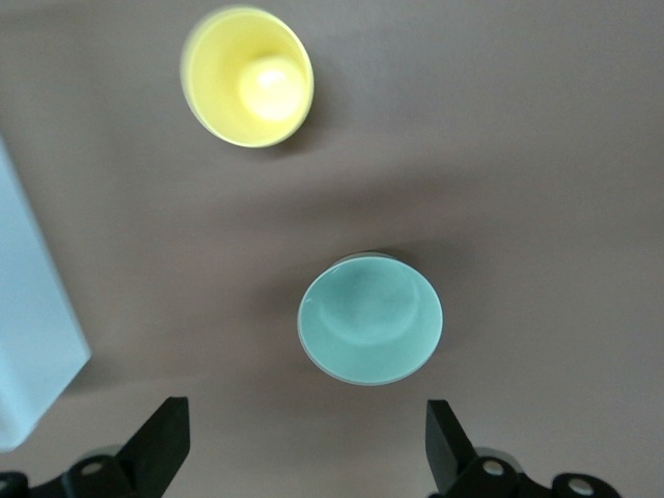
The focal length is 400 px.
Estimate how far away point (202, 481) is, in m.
0.465
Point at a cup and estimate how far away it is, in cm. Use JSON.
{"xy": [369, 315], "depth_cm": 38.4}
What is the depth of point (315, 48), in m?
0.307
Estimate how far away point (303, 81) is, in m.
0.307
